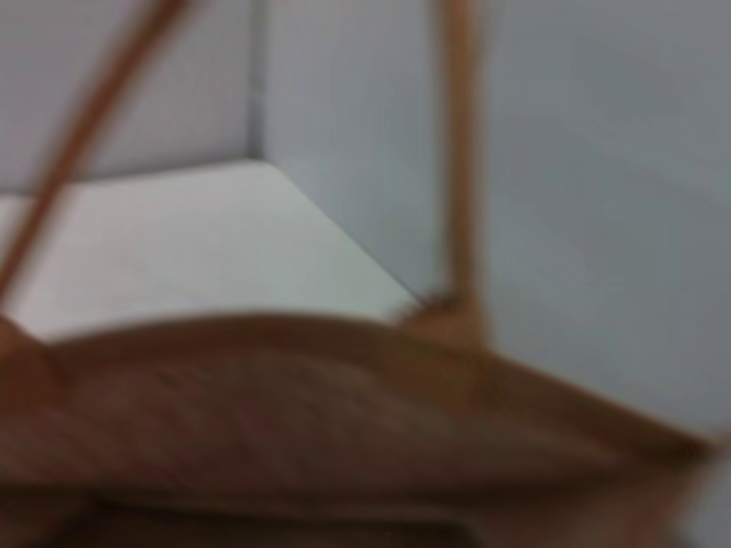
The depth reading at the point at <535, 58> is 0.44 m.
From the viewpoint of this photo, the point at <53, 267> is 0.58 m away.
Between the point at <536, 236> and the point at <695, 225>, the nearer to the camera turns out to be the point at <695, 225>.
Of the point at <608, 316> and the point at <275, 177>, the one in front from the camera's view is the point at <608, 316>.
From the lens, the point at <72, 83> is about 0.64 m away.
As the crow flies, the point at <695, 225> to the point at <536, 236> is 0.12 m.
